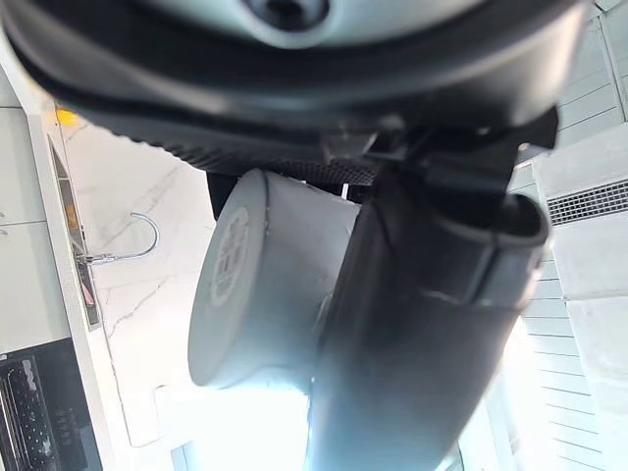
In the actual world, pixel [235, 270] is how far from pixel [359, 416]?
Roughly 4.6 cm.
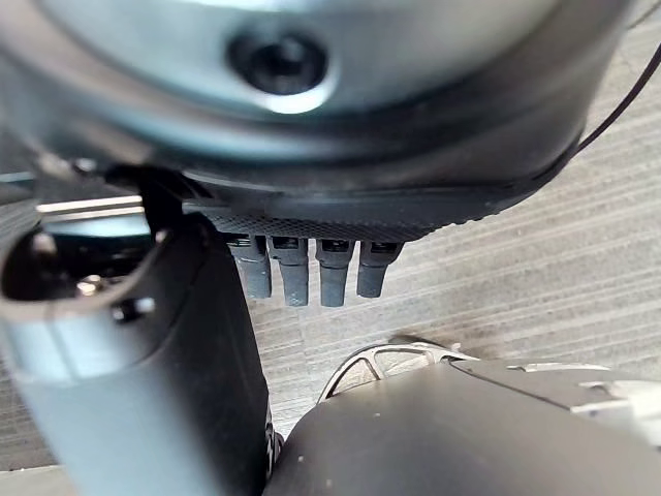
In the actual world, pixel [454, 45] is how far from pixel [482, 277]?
Roughly 57.7 cm.
